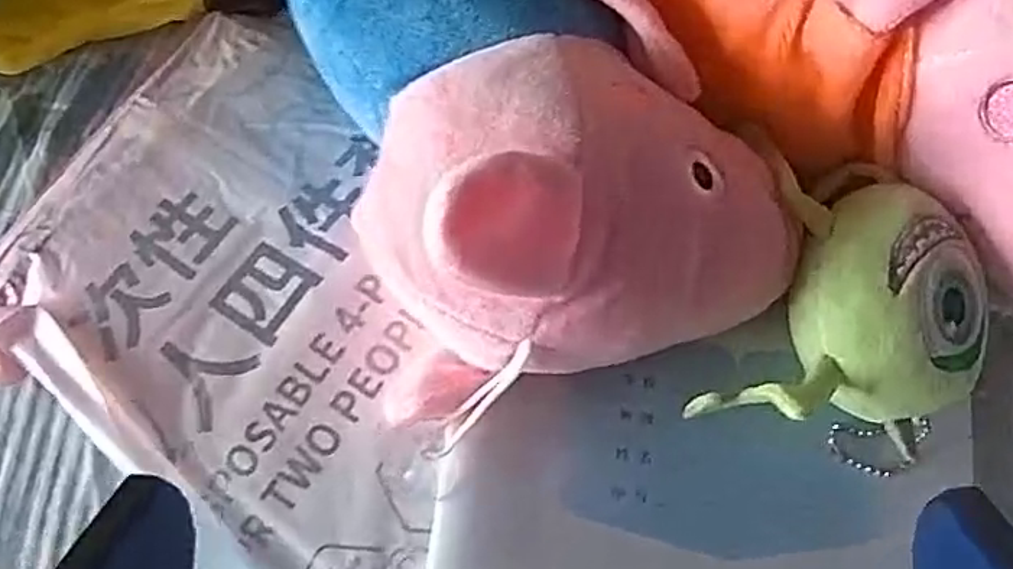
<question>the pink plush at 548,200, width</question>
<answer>10.6 cm</answer>
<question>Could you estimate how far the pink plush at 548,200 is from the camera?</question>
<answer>19.8 cm</answer>
